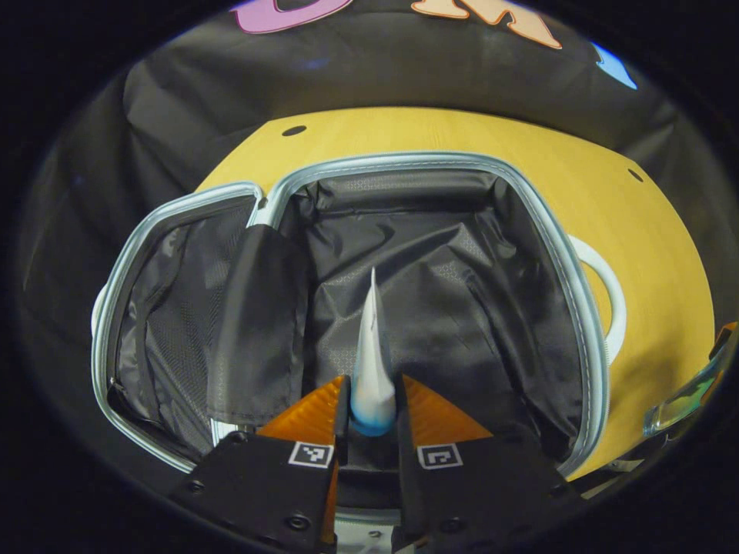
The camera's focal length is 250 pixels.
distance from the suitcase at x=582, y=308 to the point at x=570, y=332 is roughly 2 centimeters
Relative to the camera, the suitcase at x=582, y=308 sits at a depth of 11 centimeters.
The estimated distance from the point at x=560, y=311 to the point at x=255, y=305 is 21 centimeters.
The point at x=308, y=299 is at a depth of 20 centimeters.
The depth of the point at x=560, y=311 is 13 centimeters.
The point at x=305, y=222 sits 23 centimeters from the camera.
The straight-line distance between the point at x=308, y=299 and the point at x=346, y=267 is 5 centimeters.
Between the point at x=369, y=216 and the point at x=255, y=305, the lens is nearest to the point at x=255, y=305.
